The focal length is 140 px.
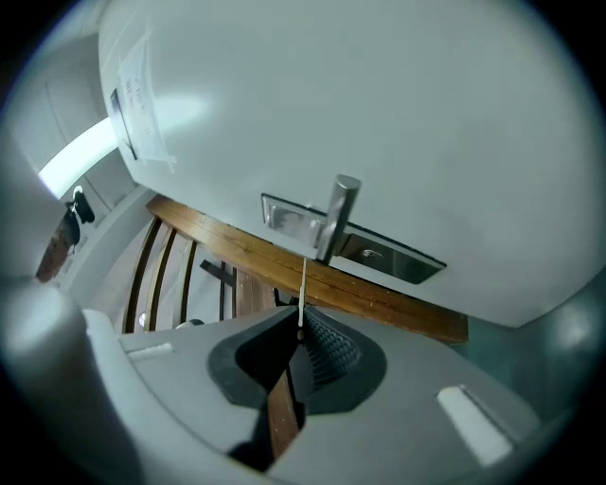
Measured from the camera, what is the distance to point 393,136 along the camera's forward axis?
143mm

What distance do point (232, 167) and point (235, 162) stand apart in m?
0.018

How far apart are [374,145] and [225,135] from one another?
257mm

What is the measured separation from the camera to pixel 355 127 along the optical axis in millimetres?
152

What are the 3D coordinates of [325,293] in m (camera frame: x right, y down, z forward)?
(0.091, 0.219, 0.572)

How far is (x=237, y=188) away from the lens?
0.319 metres

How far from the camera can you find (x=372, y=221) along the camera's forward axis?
0.259 meters

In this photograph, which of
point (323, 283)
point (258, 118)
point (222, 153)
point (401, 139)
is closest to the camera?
point (401, 139)

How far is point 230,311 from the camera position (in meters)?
1.775

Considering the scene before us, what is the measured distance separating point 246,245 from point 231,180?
0.411 metres

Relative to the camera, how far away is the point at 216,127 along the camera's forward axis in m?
0.203

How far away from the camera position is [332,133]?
0.168 metres

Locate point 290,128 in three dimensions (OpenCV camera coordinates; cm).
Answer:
(-2.0, -16.7, 18.0)

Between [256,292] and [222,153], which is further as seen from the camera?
[256,292]

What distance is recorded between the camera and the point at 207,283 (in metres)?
1.965

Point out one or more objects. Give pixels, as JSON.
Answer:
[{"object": "key", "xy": [302, 289]}, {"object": "handle", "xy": [338, 217]}]

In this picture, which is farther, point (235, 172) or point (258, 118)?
point (235, 172)

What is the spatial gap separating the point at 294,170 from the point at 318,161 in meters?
0.050
